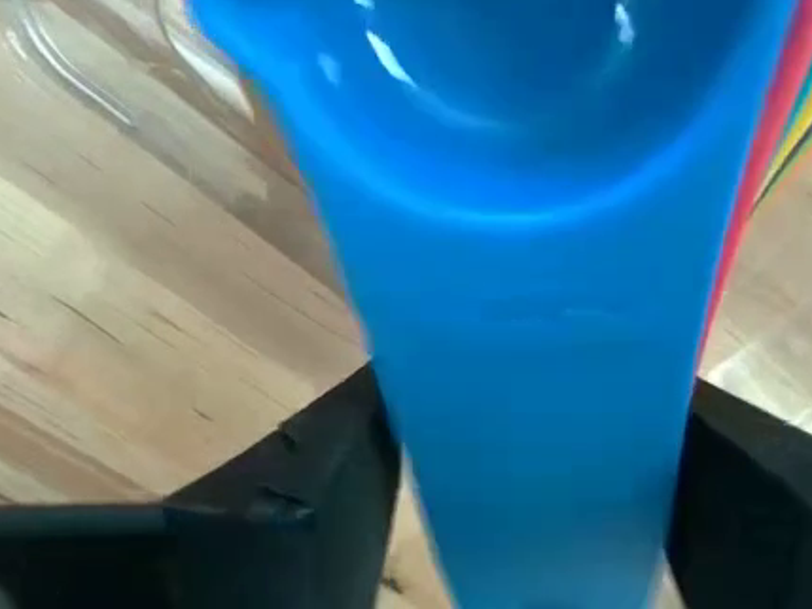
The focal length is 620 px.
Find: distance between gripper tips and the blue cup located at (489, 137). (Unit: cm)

Roughly 4.9 cm

